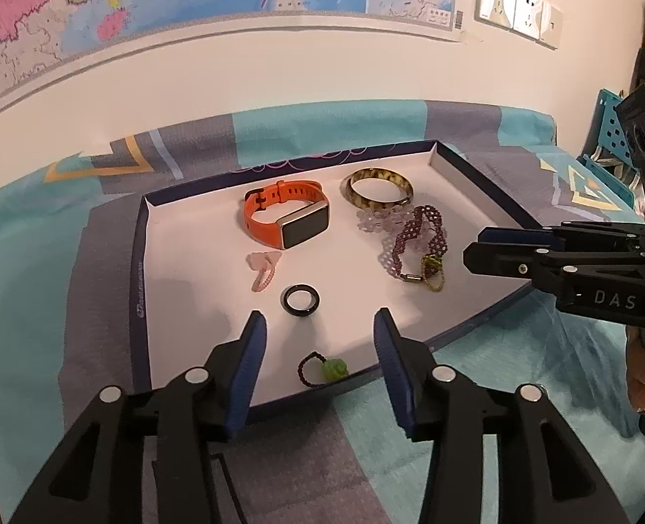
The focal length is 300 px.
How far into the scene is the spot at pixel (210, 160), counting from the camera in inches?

12.0

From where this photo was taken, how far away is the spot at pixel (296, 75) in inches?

11.4

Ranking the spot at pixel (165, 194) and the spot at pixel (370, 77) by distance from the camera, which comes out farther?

spot at pixel (370, 77)

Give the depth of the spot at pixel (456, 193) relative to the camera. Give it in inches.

10.9

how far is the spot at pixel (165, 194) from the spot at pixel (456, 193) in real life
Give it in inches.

10.7

